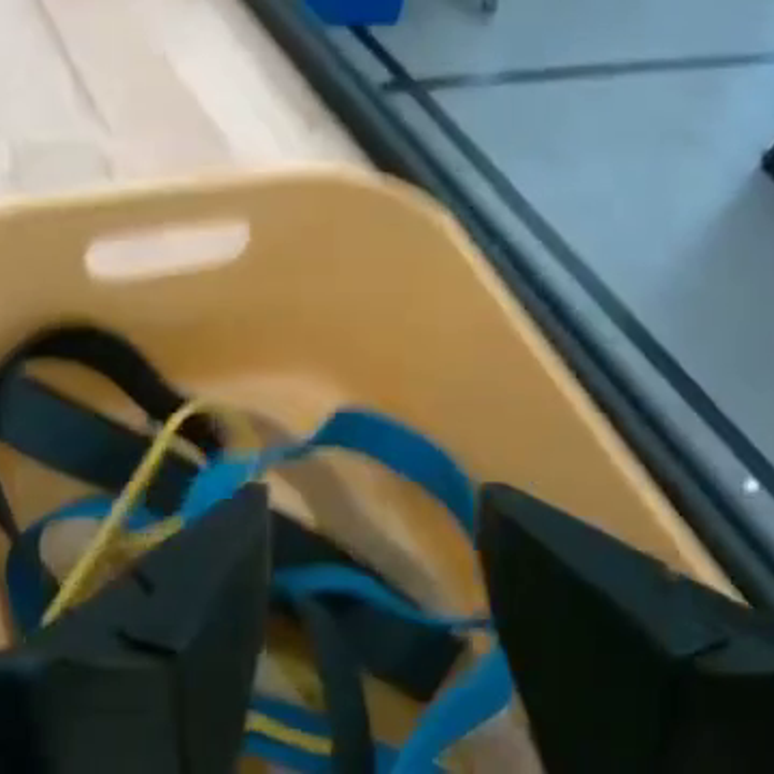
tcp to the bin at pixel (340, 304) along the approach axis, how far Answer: 12.2 centimetres
